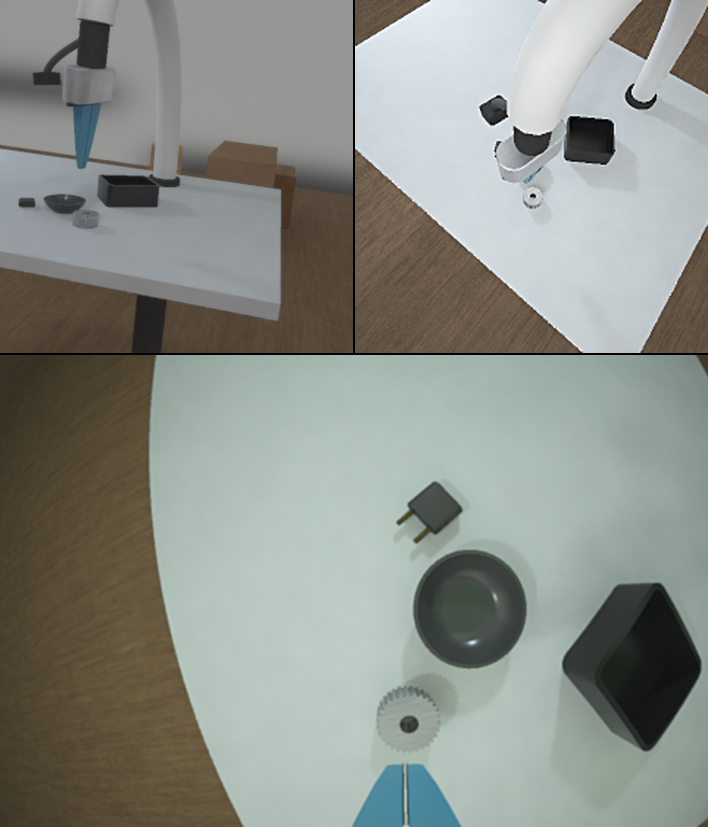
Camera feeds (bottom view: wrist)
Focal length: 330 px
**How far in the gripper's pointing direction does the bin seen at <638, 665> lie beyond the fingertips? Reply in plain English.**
The forward distance from the fingertips along the gripper's axis to the bin seen at <638, 665> is 12.5 cm.

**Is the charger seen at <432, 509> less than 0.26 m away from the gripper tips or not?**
yes

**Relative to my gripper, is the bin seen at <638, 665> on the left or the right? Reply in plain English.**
From the hand's current position, the bin seen at <638, 665> is to the right.

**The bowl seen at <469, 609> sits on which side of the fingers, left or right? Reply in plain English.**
To reach the bowl seen at <469, 609>, the hand has to go right.

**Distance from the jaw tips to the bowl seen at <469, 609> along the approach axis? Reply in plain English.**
Moving straight along its axis, the tool tip reaches the level of the bowl seen at <469, 609> after 11.6 cm.

